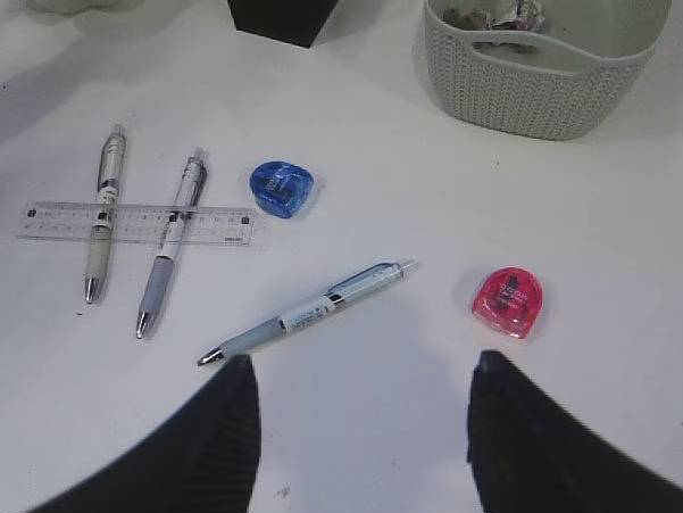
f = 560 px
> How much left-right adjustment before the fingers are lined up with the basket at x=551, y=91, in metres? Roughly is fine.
Right by 0.13 metres
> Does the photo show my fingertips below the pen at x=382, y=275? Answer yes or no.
Yes
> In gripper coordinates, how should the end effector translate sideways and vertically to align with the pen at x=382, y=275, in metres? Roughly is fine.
Right by 0.02 metres, down by 0.09 metres
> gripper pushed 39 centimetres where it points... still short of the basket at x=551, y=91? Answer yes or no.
No
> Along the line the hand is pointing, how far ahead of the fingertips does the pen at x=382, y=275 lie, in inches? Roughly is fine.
9 inches
